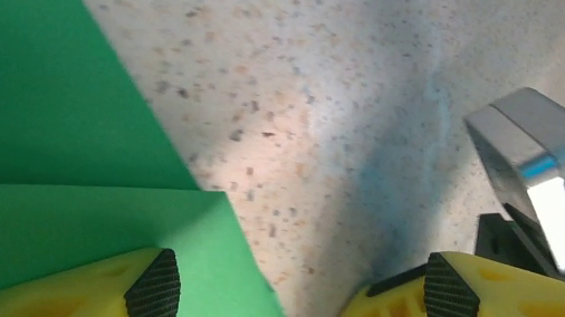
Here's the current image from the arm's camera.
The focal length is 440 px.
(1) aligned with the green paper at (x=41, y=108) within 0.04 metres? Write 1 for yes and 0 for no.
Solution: 0
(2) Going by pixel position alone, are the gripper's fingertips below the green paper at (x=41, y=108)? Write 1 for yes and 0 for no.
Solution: 1
